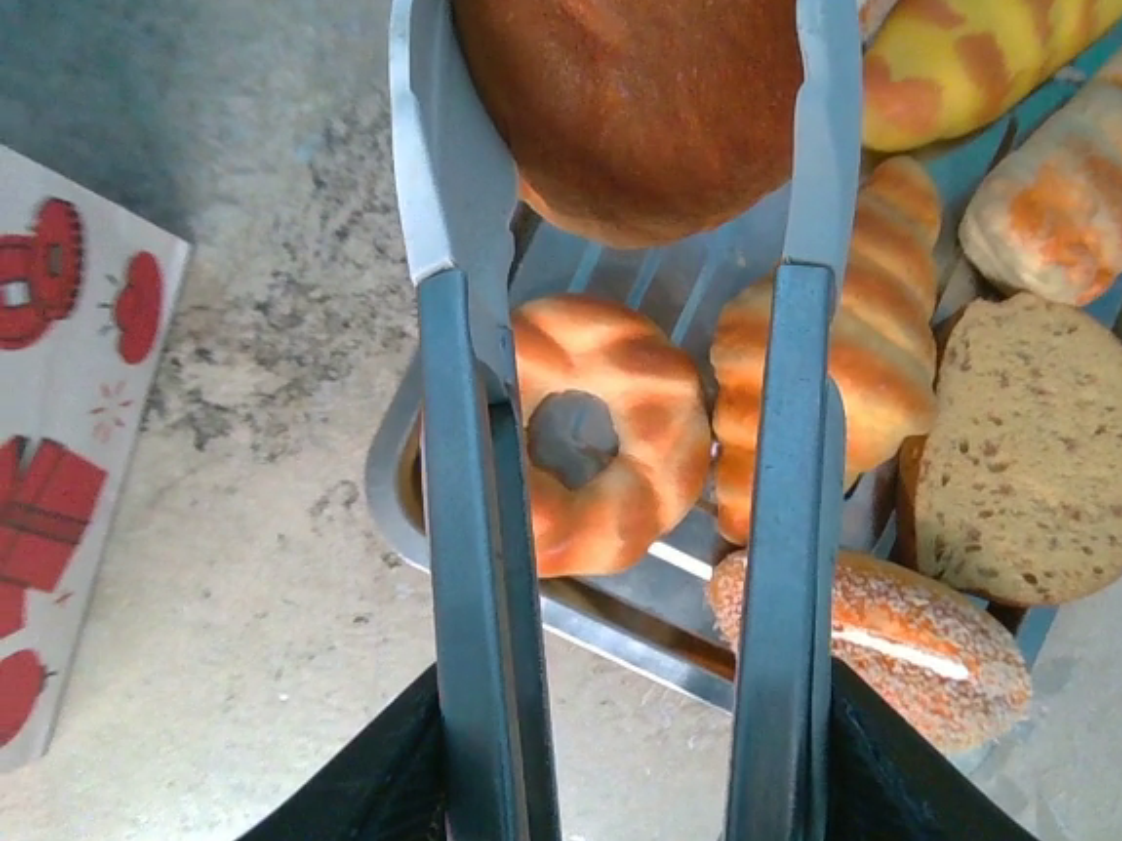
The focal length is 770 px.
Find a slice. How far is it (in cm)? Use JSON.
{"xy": [1025, 451], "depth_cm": 26.9}
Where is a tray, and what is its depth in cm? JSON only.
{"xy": [588, 627], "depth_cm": 28.8}
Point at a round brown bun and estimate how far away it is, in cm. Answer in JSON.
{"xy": [635, 90], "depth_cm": 12.1}
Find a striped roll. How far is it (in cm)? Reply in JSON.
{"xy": [869, 346], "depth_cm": 24.8}
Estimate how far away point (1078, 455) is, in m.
0.266
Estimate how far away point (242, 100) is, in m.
0.307
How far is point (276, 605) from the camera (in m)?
0.297
